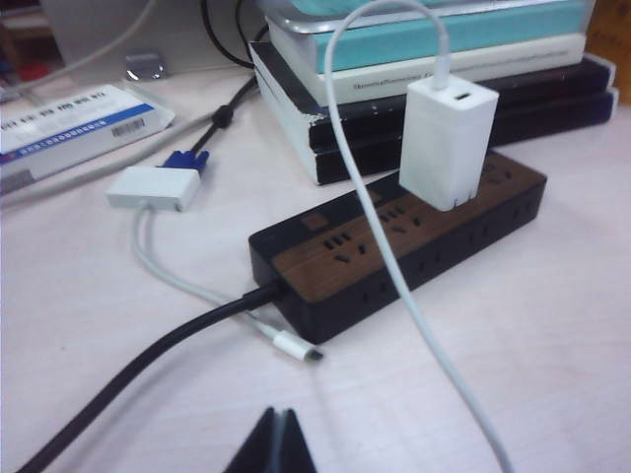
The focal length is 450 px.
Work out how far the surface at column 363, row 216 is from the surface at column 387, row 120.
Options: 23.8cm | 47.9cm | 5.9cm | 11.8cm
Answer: 11.8cm
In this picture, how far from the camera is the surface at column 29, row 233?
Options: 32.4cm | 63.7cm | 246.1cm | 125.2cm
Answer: 32.4cm
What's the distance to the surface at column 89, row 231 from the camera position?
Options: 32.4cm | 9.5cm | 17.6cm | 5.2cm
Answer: 32.4cm
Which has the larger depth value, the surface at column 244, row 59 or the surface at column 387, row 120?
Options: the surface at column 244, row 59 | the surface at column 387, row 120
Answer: the surface at column 244, row 59
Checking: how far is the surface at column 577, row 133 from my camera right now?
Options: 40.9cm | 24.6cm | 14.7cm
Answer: 40.9cm
